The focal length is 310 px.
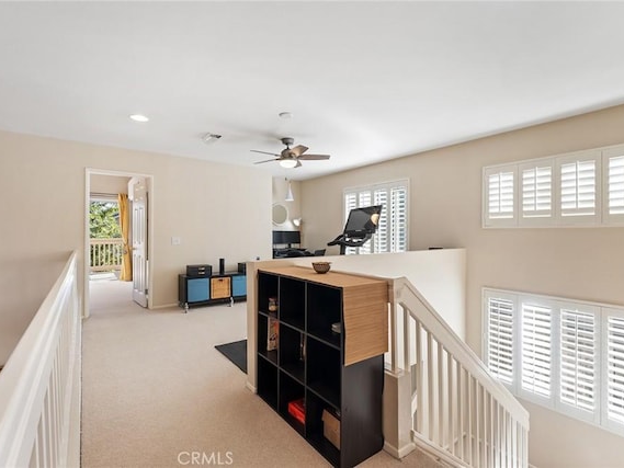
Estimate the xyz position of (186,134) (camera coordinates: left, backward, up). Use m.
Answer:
(1.65, -4.03, 1.31)

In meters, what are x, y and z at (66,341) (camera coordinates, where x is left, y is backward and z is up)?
(1.55, -1.90, -0.67)

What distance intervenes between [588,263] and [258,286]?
3702 mm

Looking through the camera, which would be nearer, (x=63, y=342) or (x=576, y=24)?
(x=63, y=342)

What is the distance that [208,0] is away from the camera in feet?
5.79

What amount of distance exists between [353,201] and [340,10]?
4.79 m

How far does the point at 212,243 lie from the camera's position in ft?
18.0

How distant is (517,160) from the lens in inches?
165

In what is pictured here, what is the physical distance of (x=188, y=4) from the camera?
1796mm

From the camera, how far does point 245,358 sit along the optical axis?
313 cm

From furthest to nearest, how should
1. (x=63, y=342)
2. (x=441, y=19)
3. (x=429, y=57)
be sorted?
(x=429, y=57), (x=441, y=19), (x=63, y=342)

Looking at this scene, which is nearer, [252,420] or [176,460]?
[176,460]

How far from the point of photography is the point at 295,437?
6.71 ft

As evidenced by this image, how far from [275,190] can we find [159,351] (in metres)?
4.79

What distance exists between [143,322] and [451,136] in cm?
498

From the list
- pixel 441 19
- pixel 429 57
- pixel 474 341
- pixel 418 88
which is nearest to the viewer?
pixel 441 19

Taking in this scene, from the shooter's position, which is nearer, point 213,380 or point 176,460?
point 176,460

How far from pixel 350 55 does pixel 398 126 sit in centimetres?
178

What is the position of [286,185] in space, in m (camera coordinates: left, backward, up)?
(0.64, -7.62, 1.19)

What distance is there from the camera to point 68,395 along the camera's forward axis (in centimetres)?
192

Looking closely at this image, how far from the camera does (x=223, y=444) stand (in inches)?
76.8

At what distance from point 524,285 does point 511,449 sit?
2.09m

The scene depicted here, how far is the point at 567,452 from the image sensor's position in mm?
3730
